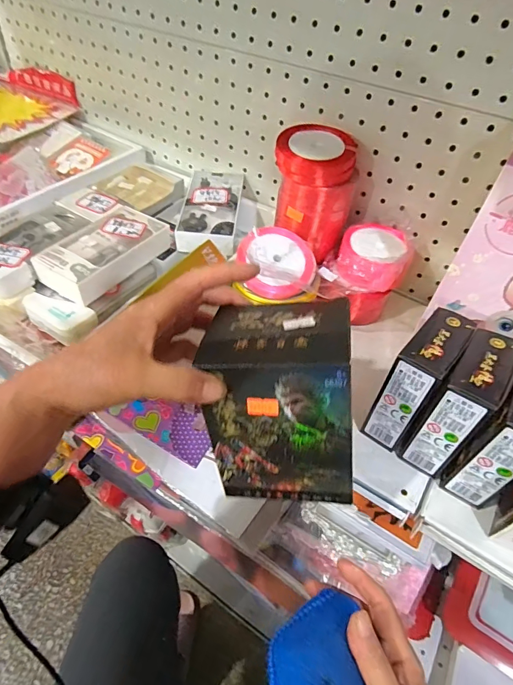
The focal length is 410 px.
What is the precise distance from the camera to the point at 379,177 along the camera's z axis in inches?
19.64

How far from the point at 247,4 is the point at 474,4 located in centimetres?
22.9

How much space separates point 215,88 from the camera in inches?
21.44

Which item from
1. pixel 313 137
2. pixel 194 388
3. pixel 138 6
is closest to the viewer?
pixel 194 388

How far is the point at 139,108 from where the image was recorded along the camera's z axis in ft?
2.053

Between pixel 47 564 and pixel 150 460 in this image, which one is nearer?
pixel 150 460

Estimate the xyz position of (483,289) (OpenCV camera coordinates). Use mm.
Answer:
(198, -45, 378)

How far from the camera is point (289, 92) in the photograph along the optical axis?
49.5 centimetres

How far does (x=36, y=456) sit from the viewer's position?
10.99 inches

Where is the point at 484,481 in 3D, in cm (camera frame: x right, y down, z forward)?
(18.2, 11.3, 33.9)

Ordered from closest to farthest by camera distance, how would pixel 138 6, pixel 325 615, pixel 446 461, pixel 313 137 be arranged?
pixel 325 615
pixel 446 461
pixel 313 137
pixel 138 6

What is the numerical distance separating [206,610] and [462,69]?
110.6cm

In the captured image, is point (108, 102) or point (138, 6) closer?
point (138, 6)

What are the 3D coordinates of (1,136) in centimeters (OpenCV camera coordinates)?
(-37.6, -30.2, 60.4)

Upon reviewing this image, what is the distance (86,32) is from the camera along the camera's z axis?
0.602 m

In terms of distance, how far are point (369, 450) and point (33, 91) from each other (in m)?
0.789

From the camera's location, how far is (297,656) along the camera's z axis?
0.992 feet

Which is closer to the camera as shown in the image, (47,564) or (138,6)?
(138,6)

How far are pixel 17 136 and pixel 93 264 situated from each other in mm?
338

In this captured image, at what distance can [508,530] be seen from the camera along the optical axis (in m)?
0.326

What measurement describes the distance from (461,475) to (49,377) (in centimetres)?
32.8

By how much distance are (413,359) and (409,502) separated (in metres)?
0.132

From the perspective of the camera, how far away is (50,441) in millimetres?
279
